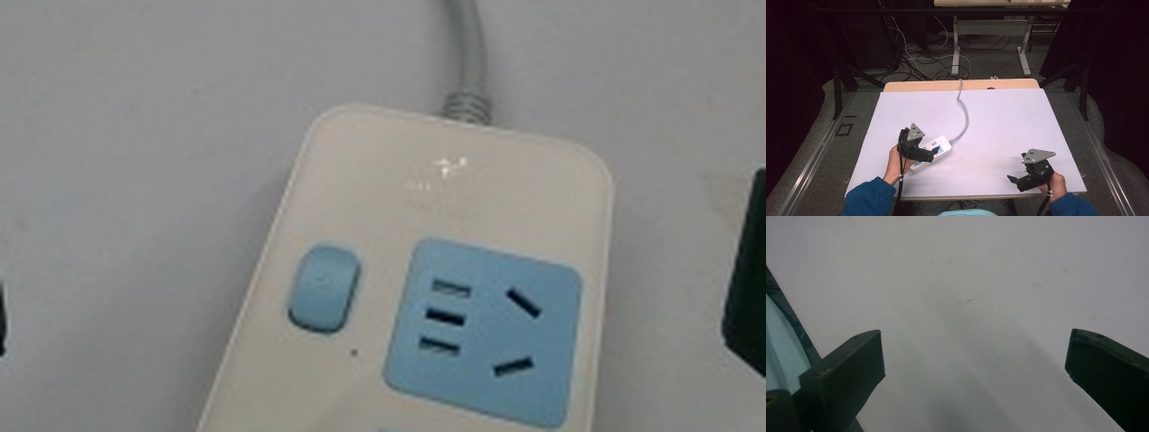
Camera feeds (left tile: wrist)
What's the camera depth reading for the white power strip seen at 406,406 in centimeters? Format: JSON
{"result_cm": 14.2}
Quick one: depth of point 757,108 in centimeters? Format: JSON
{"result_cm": 21.6}
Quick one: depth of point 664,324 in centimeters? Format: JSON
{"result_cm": 18.3}
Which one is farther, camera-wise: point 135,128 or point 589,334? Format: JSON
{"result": "point 135,128"}
